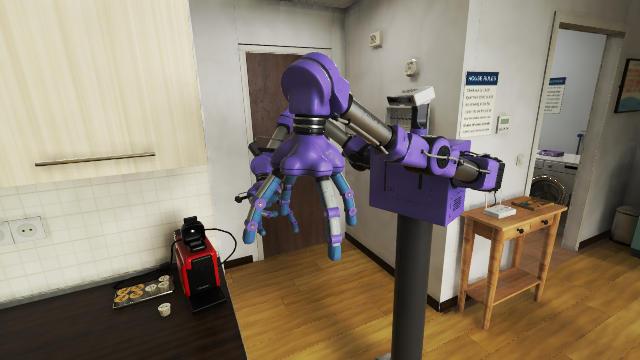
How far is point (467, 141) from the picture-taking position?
1.074 m

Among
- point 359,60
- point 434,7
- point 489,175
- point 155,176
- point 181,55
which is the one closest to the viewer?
point 181,55

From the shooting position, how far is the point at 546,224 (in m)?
1.962

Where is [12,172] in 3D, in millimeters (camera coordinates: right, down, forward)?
(-741, -18, 689)

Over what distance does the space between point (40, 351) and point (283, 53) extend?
2461 millimetres

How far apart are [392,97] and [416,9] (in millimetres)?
1246

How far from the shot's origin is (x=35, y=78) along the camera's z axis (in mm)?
669

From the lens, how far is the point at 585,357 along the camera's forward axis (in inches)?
69.58

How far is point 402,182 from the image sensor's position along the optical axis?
3.736ft

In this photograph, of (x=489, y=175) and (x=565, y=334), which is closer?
(x=489, y=175)

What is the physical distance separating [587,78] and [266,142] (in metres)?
3.791

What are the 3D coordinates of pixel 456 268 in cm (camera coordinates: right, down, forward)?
(102.3, 66.4, 214.6)

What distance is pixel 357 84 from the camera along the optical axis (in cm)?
272.6

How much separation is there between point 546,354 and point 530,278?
1.897 feet

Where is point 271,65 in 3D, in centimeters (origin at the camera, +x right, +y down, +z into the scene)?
(-43.7, -103.1, 257.7)

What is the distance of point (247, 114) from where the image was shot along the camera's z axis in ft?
8.427

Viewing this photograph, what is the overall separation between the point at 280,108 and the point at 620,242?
12.464ft

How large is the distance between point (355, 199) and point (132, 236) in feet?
7.293

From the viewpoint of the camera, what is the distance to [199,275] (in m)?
1.015

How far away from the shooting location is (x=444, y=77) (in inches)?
72.40

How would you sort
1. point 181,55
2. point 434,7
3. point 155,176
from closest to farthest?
point 181,55 → point 155,176 → point 434,7

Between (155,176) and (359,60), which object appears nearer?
(155,176)

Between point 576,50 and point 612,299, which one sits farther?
point 576,50
